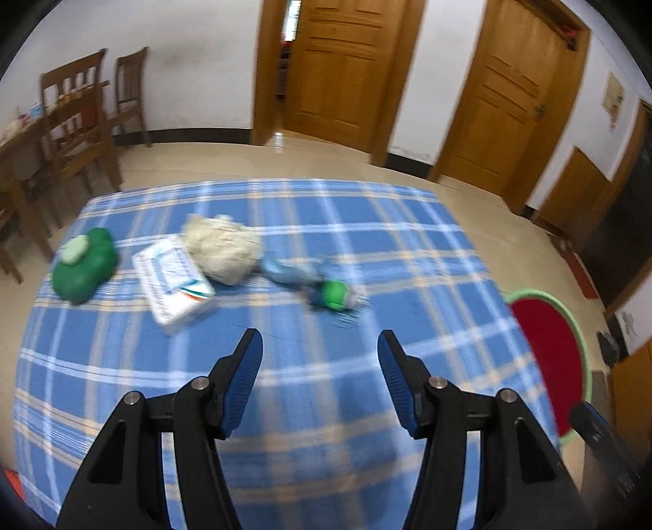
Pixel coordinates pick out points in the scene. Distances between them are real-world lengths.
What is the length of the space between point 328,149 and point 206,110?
3.216 ft

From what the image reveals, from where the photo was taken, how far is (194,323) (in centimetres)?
17.6

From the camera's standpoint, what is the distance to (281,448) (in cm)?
12.9

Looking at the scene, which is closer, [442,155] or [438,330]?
[438,330]

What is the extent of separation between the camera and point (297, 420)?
0.14 m

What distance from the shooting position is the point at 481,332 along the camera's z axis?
0.668ft

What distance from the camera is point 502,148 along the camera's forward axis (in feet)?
4.91

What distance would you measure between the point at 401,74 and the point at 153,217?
159.0cm

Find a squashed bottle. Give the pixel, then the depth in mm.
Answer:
[310, 281], 190 mm

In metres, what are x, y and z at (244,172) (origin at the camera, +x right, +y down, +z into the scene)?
(-0.467, -0.583, 1.370)

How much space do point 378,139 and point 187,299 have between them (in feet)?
5.63

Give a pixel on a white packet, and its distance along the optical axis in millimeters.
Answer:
(173, 281), 174 millimeters

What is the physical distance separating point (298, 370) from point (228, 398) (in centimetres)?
10.1

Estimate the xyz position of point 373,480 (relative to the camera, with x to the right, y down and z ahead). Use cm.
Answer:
(3.3, 13.8, 11.8)

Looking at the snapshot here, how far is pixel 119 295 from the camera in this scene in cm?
17.5

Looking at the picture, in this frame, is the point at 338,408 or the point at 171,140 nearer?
the point at 338,408

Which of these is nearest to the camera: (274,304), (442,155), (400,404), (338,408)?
(400,404)

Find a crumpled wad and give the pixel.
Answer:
(222, 249)

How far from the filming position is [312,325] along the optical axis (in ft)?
0.63

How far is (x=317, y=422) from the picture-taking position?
0.471ft
